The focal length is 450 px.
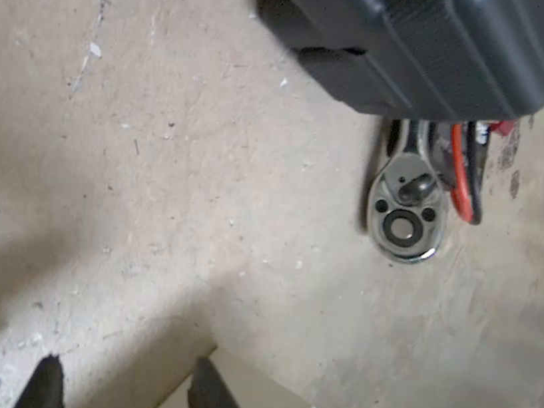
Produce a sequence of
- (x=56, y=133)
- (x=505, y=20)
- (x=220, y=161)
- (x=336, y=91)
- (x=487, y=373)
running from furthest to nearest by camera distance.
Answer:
(x=487, y=373) > (x=336, y=91) > (x=220, y=161) > (x=505, y=20) > (x=56, y=133)

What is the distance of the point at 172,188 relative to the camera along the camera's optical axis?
0.435ft

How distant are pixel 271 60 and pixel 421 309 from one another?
17.6 cm

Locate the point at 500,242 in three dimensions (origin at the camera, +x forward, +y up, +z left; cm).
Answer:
(37.4, -2.0, -14.4)

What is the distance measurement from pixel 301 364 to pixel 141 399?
3.17 inches

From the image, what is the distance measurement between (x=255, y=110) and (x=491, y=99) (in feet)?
0.214

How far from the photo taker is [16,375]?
103 mm

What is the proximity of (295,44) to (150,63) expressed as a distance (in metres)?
0.052

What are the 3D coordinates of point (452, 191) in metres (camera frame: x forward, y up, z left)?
(0.227, 0.007, -0.072)

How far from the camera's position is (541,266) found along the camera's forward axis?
18.06 inches

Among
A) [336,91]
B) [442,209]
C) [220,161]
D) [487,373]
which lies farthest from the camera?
[487,373]

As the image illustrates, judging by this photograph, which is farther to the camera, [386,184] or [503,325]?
[503,325]

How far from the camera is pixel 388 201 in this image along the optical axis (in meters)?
0.214

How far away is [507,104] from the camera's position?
152 mm

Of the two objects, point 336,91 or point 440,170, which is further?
point 440,170

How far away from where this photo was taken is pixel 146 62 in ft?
0.384

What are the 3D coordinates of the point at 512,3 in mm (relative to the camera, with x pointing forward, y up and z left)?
(122, 45, -54)

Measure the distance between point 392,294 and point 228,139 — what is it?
141mm

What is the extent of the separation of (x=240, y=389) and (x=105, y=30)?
0.102m

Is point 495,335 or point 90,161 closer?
point 90,161

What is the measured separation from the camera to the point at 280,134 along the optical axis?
169 millimetres

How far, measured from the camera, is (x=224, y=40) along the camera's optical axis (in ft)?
0.457

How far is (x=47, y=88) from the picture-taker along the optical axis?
3.75 inches
